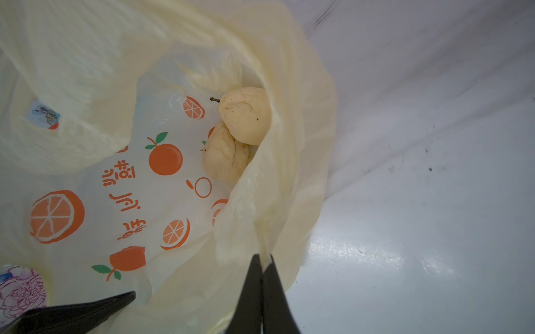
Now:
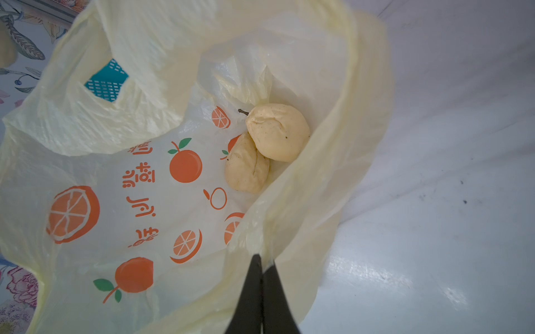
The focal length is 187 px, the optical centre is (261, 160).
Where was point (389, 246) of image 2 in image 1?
[364, 220]
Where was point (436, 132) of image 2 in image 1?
[401, 104]
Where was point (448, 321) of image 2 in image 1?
[421, 285]
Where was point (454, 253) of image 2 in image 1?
[423, 220]
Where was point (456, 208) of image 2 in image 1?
[423, 176]
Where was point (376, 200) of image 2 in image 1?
[350, 176]
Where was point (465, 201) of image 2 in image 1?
[430, 169]
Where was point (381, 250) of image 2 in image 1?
[357, 225]
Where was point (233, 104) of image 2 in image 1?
[204, 93]
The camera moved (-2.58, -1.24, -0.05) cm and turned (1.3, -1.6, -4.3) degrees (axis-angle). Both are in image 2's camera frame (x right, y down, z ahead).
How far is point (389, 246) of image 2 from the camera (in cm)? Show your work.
Same point in image 1: (364, 220)
Lens distortion: small, but non-square pixels can throw off triangulation
Estimated depth: about 21.6 cm
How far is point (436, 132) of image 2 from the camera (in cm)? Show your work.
Same point in image 1: (401, 104)
Lens distortion: small
With the camera's turn undone = (401, 104) rotated by (-1.3, 1.6, 4.3) degrees = (412, 118)
Shift in x = 412 - 436 = -24 px
Pixels from centre = 412 - 261 = 151 px
Depth = (focal length * move right - pixels from centre * move ahead) / shift = (187 * (-2.58) - 151 * (-0.05)) / (-24) = (-482.46 - (-7.55)) / (-24) = -474.91 / (-24) = 19.8 cm
